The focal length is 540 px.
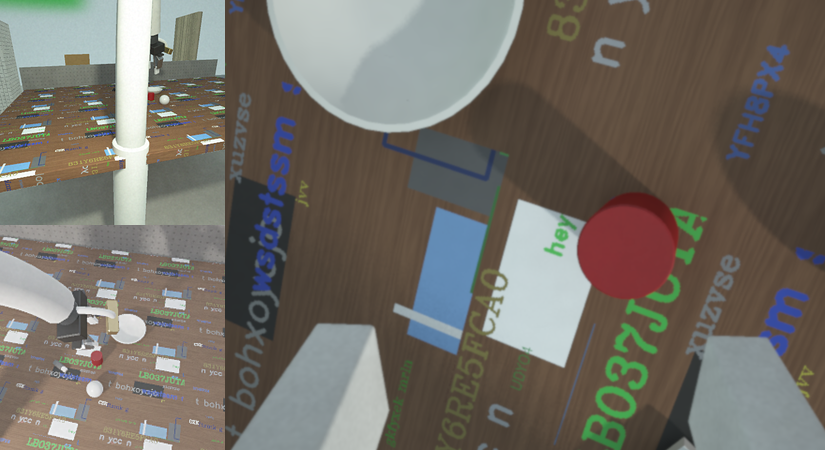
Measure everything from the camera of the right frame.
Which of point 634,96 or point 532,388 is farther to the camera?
point 532,388

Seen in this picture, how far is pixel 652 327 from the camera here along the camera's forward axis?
0.729 ft

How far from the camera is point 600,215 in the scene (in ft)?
0.61

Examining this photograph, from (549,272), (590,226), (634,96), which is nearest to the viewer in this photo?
(590,226)

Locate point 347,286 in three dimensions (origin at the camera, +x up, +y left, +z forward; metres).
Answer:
(-0.030, 0.087, 0.264)

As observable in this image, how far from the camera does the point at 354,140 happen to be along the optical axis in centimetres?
24.8

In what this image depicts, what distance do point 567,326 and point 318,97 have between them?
14.1 centimetres

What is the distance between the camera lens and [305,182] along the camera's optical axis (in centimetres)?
26.0

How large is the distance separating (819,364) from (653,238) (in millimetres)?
87

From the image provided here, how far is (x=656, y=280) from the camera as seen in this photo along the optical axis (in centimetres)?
18.4

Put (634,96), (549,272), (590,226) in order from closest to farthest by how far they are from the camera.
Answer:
(590,226)
(634,96)
(549,272)

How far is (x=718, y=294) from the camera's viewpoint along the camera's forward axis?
212mm

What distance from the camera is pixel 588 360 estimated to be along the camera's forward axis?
0.23 metres

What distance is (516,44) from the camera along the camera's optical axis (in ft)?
0.71

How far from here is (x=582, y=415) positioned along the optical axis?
0.24 metres

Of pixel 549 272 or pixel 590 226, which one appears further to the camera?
pixel 549 272

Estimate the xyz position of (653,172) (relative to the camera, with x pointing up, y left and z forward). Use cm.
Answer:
(2.0, -5.0, 21.1)

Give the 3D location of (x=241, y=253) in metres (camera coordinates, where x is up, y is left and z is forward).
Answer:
(-0.015, 0.146, 0.280)

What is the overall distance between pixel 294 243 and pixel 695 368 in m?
0.20

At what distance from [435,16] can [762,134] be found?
13.6cm

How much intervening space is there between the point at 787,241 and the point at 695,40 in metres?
0.08

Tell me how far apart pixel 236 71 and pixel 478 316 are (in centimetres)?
16.5

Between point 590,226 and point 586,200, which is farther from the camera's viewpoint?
point 586,200
